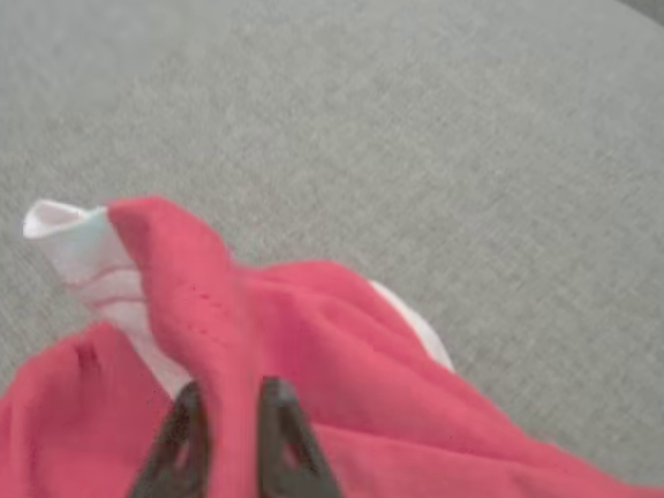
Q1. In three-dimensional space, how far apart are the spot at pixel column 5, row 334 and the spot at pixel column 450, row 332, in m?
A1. ~0.120 m

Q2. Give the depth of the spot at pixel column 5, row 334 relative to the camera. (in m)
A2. ~0.140 m

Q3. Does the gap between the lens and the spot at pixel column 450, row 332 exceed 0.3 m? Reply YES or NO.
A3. NO

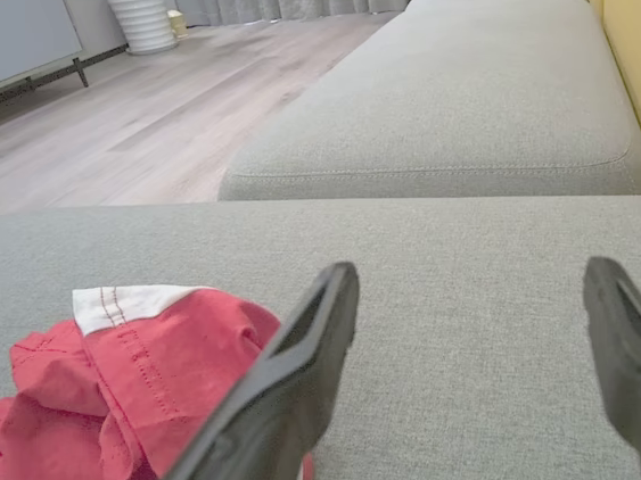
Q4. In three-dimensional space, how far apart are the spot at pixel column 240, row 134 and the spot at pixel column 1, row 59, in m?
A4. ~1.283 m

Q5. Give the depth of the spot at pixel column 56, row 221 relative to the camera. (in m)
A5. ~0.649 m

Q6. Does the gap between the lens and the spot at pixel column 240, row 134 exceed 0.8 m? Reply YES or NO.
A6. YES

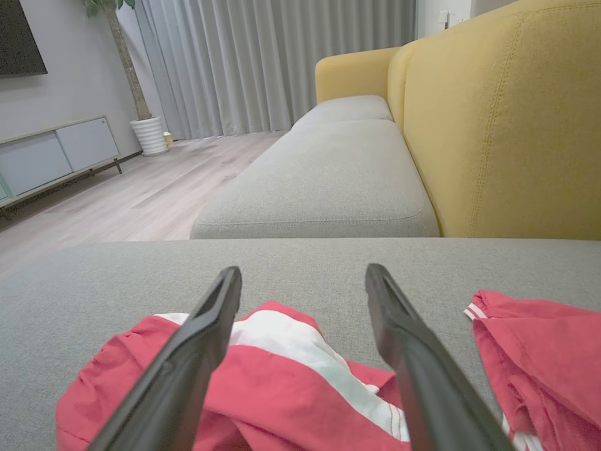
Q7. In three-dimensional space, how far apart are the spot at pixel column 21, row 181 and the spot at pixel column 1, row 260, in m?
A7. ~0.774 m

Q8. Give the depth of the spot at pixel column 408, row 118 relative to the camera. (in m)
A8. ~1.264 m

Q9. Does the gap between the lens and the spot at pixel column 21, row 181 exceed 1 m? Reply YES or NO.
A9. YES

